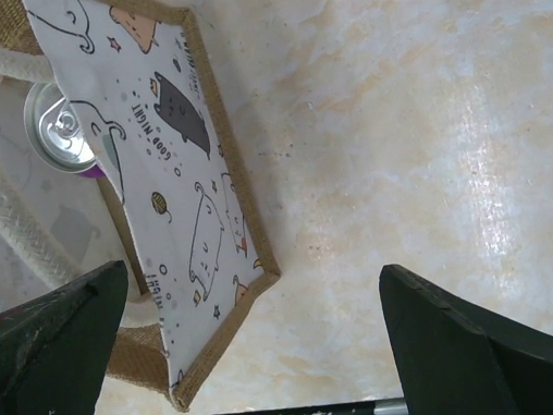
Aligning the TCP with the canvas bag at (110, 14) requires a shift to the left.
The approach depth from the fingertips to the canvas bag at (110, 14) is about 0.15 metres.
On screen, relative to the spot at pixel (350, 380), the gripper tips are higher.
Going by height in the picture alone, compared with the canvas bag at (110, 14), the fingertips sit lower.
